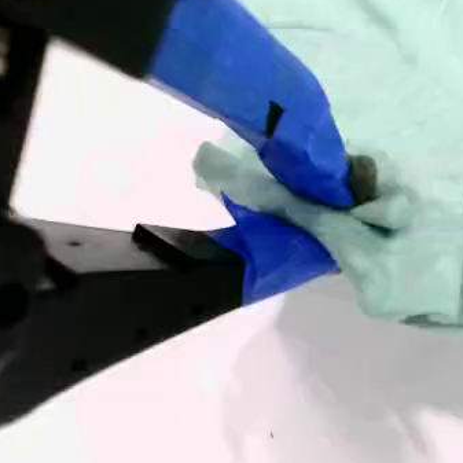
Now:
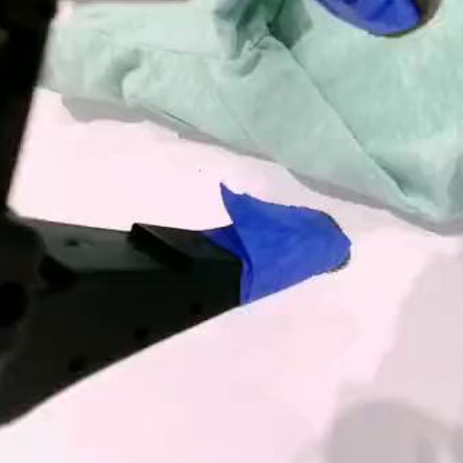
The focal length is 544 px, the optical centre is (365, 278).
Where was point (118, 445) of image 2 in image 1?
[424, 433]
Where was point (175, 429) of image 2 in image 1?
out of view
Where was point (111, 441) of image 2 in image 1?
[404, 420]
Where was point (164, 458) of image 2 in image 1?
out of view
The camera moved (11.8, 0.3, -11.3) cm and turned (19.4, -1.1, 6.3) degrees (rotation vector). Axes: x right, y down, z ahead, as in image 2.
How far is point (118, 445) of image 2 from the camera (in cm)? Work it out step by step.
Same point in image 1: (424, 433)
Lens distortion: small
With the camera's turn undone = (424, 433) rotated by (-19.4, 1.1, -6.3) degrees = (477, 653)
Shift in x = 477 − 118 = 359 px
Pixels from centre = 477 − 365 = 112 px
Depth = (focal length × move right − pixels from centre × move ahead) / shift = (544 × 11.8 − 112 × (-11.3)) / 359 = (6419.2 − (-1265.6)) / 359 = 7684.8 / 359 = 21.4 cm
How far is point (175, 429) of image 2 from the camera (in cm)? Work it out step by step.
Same point in image 1: out of view, so can't triangulate
Depth ≈ 19.4 cm
